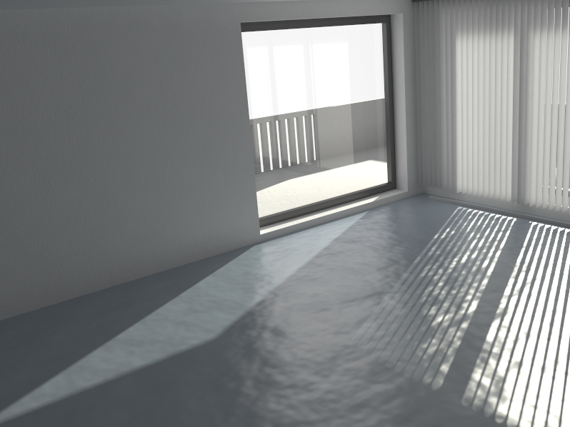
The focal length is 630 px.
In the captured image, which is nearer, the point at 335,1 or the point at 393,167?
the point at 335,1

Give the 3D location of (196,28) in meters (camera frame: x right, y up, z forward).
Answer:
(-1.08, 2.25, 7.75)

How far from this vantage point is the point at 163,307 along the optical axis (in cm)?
698

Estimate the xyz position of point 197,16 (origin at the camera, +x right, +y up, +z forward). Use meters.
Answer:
(-1.06, 2.40, 7.74)

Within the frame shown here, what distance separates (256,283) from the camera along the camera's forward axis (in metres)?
7.43

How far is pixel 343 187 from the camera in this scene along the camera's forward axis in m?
10.1

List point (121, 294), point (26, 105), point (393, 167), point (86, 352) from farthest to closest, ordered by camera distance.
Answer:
point (393, 167) > point (121, 294) > point (26, 105) > point (86, 352)

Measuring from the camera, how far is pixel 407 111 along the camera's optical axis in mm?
10198

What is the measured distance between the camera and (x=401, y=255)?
792cm

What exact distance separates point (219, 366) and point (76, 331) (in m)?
1.83

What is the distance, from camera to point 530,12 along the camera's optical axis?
8307 mm

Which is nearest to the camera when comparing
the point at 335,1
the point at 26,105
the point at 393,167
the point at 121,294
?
the point at 26,105

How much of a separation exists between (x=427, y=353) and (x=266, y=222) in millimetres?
4145

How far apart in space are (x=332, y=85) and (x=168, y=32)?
295 cm

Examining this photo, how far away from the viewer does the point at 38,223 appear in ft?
23.2

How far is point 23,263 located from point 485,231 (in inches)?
227

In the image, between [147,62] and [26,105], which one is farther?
[147,62]

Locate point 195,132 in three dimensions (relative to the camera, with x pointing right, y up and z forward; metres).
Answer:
(-1.12, 1.02, 8.00)

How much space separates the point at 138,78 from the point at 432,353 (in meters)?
4.53

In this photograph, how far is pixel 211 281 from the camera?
7596 millimetres

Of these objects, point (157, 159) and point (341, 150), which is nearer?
point (157, 159)

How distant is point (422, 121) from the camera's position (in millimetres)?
10197

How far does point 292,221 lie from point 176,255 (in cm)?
197
